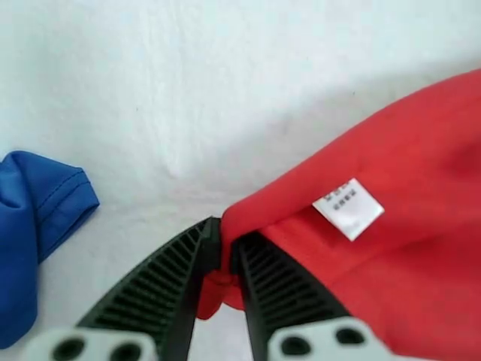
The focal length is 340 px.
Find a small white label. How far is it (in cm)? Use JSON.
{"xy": [347, 208], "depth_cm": 12.8}
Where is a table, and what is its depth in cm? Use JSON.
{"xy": [226, 90], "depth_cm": 15.0}
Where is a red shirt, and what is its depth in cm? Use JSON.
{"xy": [406, 263], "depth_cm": 13.3}
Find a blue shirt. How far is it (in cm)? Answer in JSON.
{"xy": [30, 226], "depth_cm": 14.4}
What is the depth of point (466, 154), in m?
0.12
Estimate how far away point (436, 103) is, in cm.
12.7
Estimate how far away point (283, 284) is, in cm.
9.5
